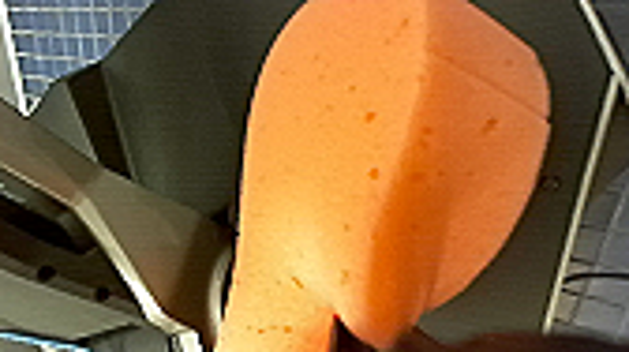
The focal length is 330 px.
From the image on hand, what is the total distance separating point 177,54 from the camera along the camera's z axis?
33.9 centimetres

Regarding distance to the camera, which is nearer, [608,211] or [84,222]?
[84,222]

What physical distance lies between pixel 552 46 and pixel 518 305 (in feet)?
0.495

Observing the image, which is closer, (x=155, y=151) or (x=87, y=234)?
(x=87, y=234)

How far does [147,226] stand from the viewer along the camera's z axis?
207 millimetres

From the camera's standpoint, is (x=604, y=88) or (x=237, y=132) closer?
(x=604, y=88)

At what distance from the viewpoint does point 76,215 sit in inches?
7.83

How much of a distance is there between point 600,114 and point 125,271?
0.269m

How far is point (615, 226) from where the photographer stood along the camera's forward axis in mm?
449

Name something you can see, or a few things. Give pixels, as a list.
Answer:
- sponge [394, 159]

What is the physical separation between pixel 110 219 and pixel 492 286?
240mm

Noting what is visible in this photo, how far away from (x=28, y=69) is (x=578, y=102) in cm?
110.6

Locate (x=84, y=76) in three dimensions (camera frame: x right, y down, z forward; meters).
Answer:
(-0.268, -0.124, 0.393)

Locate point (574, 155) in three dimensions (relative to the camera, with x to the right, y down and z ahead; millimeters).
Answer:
(140, -12, 169)

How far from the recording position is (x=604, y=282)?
0.472 meters

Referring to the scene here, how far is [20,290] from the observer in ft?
0.595

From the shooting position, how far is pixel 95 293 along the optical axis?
0.188m

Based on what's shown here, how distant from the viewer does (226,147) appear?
316mm
